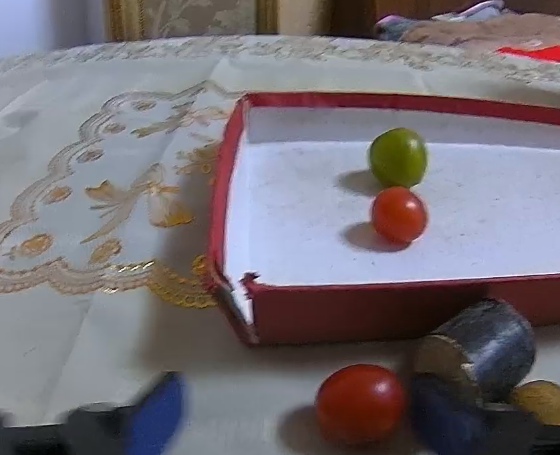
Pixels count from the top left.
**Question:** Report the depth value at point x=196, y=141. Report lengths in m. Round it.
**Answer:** roughly 0.33 meters

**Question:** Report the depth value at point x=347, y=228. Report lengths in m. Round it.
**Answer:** roughly 0.25 meters

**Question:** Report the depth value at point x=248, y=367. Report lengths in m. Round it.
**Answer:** roughly 0.17 meters

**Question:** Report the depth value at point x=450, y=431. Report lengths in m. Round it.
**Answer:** roughly 0.11 meters

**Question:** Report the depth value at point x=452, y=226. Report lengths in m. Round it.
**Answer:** roughly 0.25 meters

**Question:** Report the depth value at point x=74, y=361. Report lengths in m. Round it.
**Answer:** roughly 0.17 meters

